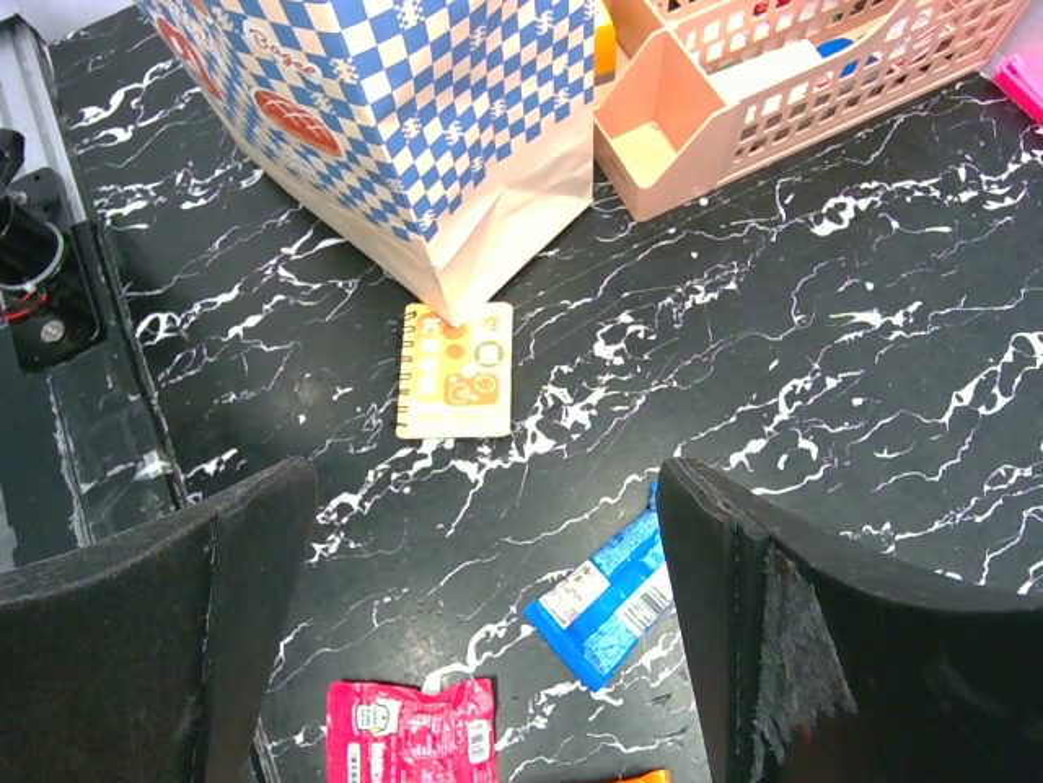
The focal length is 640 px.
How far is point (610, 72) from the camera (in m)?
0.504
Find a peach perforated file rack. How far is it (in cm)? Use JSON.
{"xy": [693, 145], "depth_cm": 43.8}
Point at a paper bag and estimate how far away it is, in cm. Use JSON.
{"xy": [429, 123], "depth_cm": 32.2}
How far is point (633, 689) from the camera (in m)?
0.386
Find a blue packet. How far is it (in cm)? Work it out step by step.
Pixel: (598, 612)
Endpoints: (593, 557), (654, 620)
Size in pixels = √((654 - 593)² + (620 - 557)²) = 88 px
True size ≈ 5.1 cm
Distance from the camera = focal length · true size / size in pixels = 640 · 5.1 / 88 = 37.1 cm
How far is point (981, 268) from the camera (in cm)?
45.5
